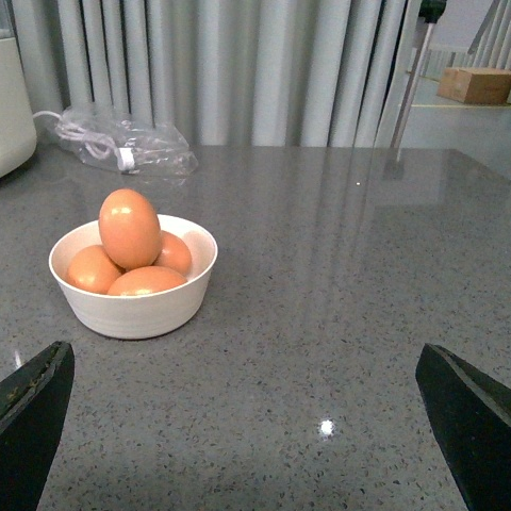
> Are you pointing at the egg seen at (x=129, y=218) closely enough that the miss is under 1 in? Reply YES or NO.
NO
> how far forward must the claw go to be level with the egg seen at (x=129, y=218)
187 mm
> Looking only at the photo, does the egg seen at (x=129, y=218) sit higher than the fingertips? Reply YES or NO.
YES
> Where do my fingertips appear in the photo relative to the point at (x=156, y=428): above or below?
above
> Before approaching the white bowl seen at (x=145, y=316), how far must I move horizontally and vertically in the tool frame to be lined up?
left by 46 mm, down by 98 mm
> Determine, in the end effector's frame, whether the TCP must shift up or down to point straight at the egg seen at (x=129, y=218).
down
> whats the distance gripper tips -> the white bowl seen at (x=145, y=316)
179 mm
